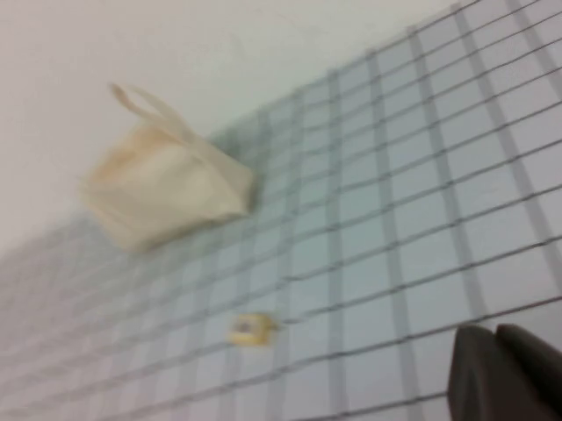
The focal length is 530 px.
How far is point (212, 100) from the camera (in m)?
0.674
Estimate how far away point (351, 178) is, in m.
0.489
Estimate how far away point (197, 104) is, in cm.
67.9
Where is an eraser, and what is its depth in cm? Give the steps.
Location: (250, 330)
Edges: (253, 313), (253, 346)
Size in the image = 346 - 313 = 33 px
Physical size: about 2.7 cm
Depth = focal length * physical size / size in the image = 530 * 2.7 / 33 = 43.4 cm
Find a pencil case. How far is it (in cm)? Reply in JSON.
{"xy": [168, 184], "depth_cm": 55.4}
